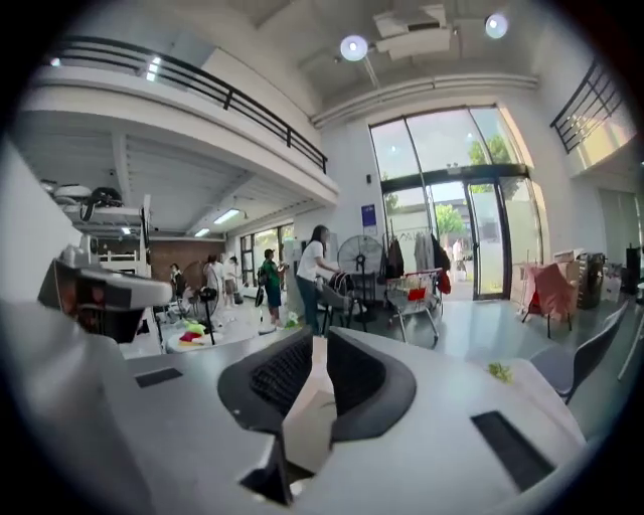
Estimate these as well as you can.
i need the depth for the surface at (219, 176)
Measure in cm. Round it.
221 cm
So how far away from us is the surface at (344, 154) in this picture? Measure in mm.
3346 mm
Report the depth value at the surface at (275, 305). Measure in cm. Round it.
293 cm
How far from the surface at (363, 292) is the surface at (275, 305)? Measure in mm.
1744 mm
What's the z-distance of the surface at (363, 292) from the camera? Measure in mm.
2602 mm
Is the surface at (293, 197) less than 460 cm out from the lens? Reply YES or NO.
YES
